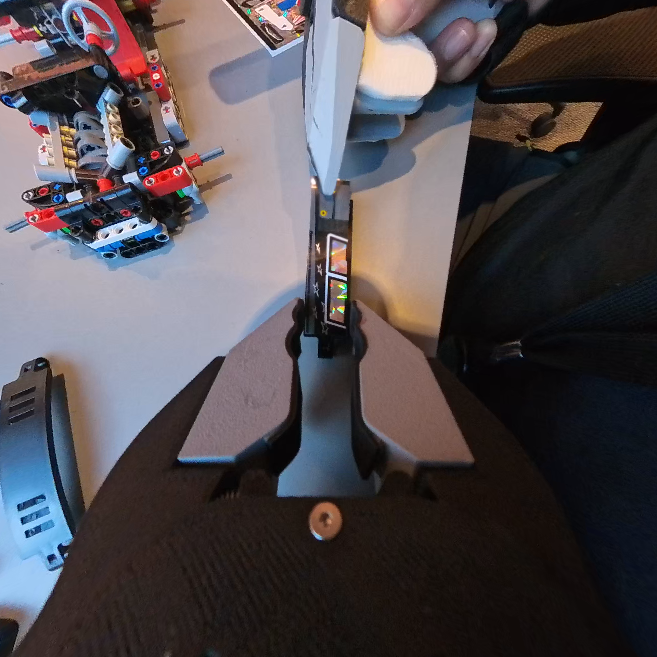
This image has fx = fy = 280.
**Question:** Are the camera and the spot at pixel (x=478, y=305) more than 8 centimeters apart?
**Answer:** Yes.

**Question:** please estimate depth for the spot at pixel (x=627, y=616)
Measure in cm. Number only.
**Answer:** 9.4

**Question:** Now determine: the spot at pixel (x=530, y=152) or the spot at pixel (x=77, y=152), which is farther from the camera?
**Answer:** spot at pixel (x=530, y=152)

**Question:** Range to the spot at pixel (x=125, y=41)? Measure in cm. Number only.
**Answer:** 17.4

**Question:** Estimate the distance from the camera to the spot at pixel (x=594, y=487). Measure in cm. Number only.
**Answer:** 10.5

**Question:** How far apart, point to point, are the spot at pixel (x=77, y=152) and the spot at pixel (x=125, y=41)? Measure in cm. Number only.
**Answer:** 8.6

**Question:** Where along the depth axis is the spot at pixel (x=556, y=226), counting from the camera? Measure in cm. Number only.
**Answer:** 14.3

